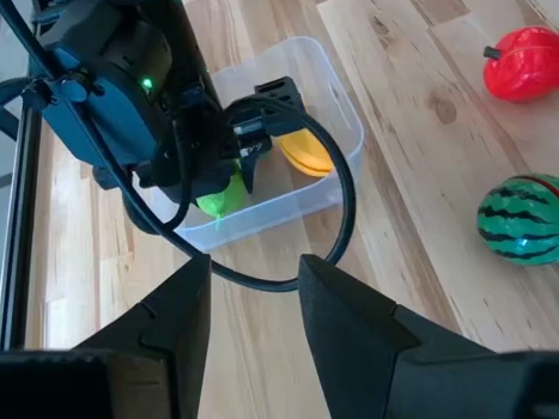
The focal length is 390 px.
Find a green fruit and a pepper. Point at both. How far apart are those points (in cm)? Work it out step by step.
Green fruit: at (533, 214), depth ≈ 24.8 cm
Pepper: at (530, 67), depth ≈ 29.8 cm
Offset in the image plane ≈ 12.0 cm
Depth offset = 29.8 − 24.8 = 5.0 cm
Total distance = √(offset in the image plane² + depth offset²) = √(12.0² + 5.0²) = 13.0 cm
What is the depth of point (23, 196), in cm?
48.1
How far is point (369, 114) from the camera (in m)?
0.38
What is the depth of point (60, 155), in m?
0.50
